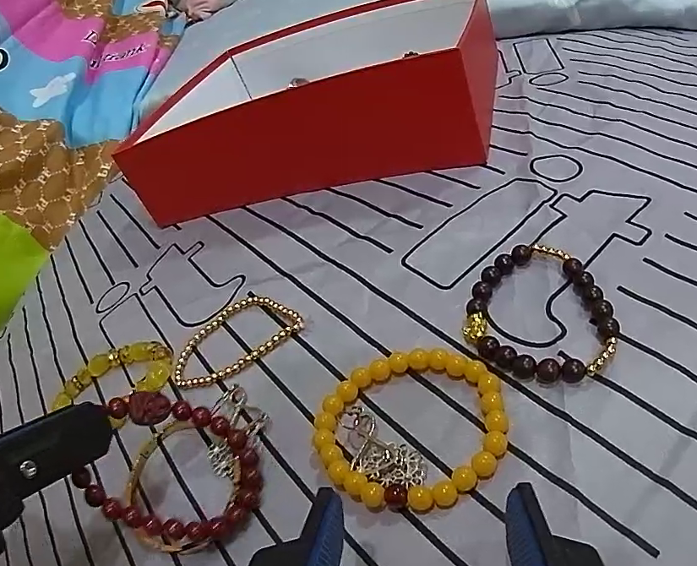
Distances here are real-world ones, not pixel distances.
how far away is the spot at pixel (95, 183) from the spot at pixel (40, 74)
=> 23.5 cm
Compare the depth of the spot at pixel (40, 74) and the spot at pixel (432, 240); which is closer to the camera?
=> The spot at pixel (432, 240) is closer to the camera.
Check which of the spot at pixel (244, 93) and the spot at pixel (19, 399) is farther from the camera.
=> The spot at pixel (244, 93) is the more distant one.
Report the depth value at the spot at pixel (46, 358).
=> Close to 29.5 cm.
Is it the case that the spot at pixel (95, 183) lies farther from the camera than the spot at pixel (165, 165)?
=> yes
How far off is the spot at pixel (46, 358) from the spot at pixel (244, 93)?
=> Straight line: 28.7 cm.
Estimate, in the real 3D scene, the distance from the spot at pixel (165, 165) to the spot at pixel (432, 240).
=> Straight line: 18.1 cm.
